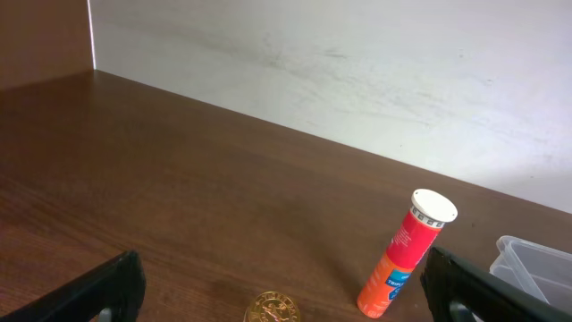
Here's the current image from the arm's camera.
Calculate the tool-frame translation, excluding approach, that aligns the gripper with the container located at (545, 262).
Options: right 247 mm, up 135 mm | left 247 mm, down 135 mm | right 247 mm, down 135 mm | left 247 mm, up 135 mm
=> right 247 mm, down 135 mm
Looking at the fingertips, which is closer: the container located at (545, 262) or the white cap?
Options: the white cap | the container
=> the white cap
